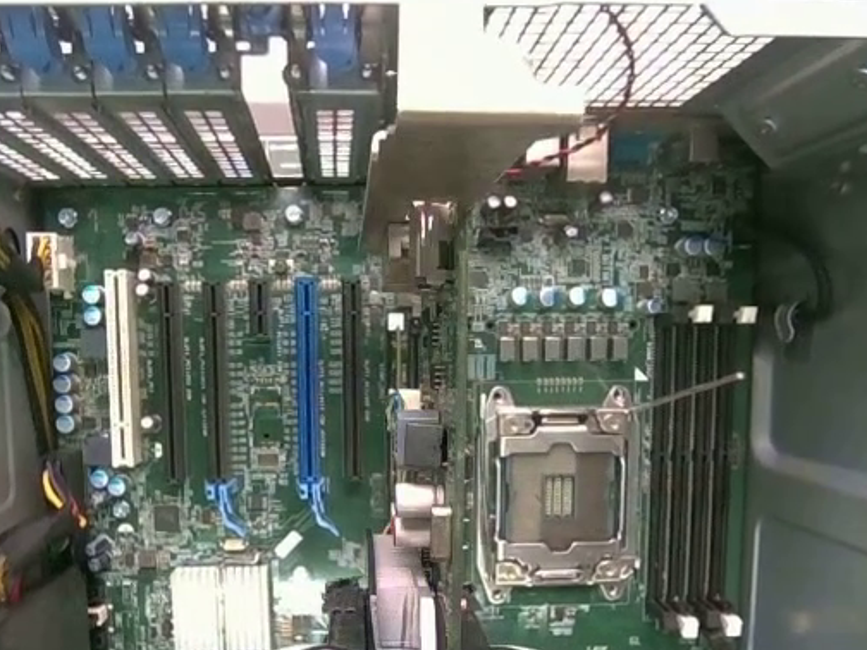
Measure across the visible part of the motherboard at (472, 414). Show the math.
Real size ≈ 31.7 cm
Endpoints: (55, 422), (745, 410)
Size in pixels = √((745 − 55)² + (422 − 410)²) = 690 px
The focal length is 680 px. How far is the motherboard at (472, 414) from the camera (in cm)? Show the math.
Distance from the camera = focal length × real size ÷ size in pixels = 680 × 31.7 ÷ 690 = 31.2 cm
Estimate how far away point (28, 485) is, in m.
0.295
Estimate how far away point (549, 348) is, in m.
0.305
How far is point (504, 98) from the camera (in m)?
0.085
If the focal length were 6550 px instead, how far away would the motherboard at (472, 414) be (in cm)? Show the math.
Distance from the camera = focal length × real size ÷ size in pixels = 6550 × 31.7 ÷ 690 = 300.9 cm
